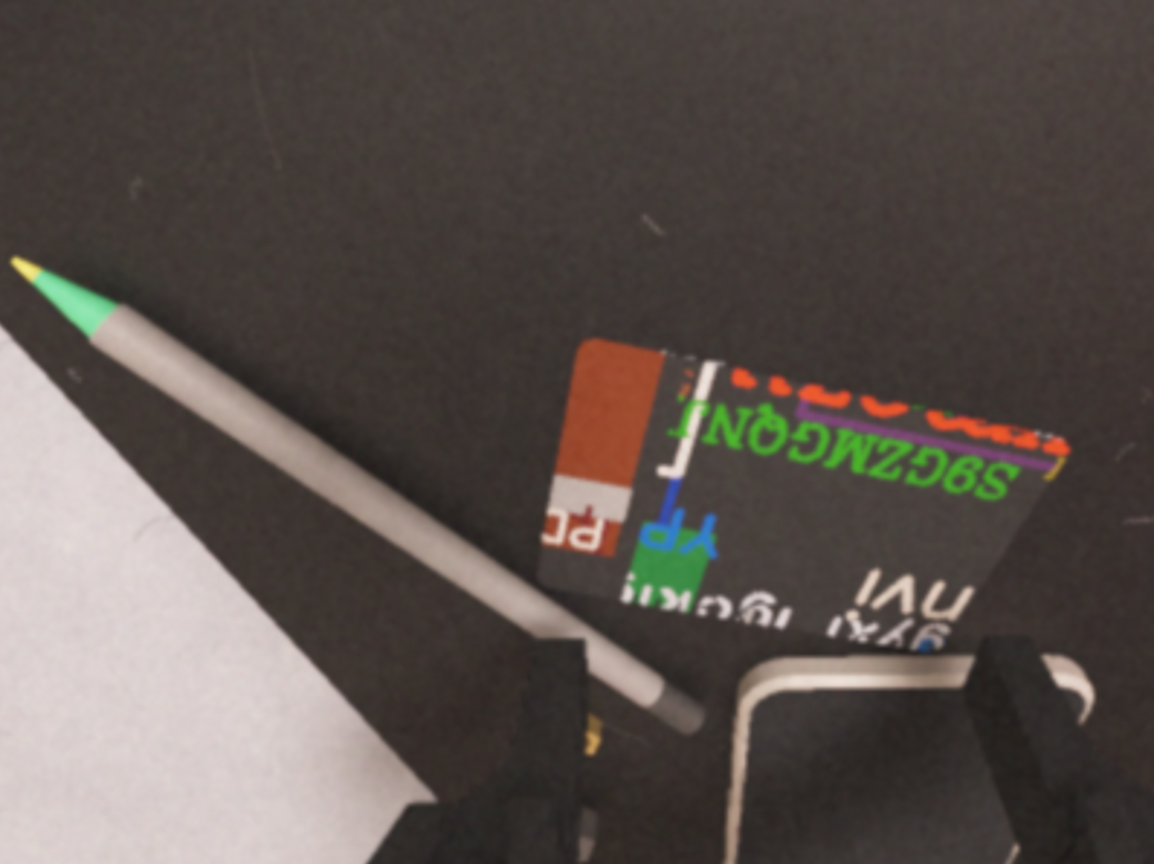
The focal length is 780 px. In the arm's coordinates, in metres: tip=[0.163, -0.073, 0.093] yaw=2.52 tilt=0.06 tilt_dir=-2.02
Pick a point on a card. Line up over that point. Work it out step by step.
Card: pixel (781, 497)
Going straight down, the gripper lands at: (770, 603)
Error right in the picture ≈ 0.000 m
Error up in the picture ≈ 0.026 m
Picture right, in the arm's axes = (cos(yaw), sin(yaw)) = (cos(2.52), sin(2.52)) = (-0.813, 0.582)
Picture up, in the arm's axes = (-sin(yaw), cos(yaw)) = (-0.582, -0.813)
Move = error right * picture right + error up * picture up = 0.000 * (-0.813, 0.582) + 0.026 * (-0.582, -0.813) = (-0.015, -0.021) m
Target = tip + move = (0.163, -0.073) + (-0.015, -0.021) = (0.148, -0.094) m
Distance to move = sqrt((-0.015)^2 + (-0.021)^2) = 0.026 m
Lined up already (within 0.02 m)? 0.026 >= 0.02, so no
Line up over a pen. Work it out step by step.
Pen: pixel (352, 488)
Going straight down, the gripper lands at: (770, 603)
Error right in the picture ≈ -0.074 m
Error up in the picture ≈ 0.032 m
Picture right, in the arm's axes = (cos(yaw), sin(yaw)) = (cos(2.52), sin(2.52)) = (-0.813, 0.582)
Picture up, in the arm's axes = (-sin(yaw), cos(yaw)) = (-0.582, -0.813)
Move = error right * picture right + error up * picture up = -0.074 * (-0.813, 0.582) + 0.032 * (-0.582, -0.813) = (0.042, -0.069) m
Target = tip + move = (0.163, -0.073) + (0.042, -0.069) = (0.205, -0.142) m
Distance to move = sqrt(0.042^2 + (-0.069)^2) = 0.081 m
Lined up already (within 0.02 m)? 0.081 >= 0.02, so no
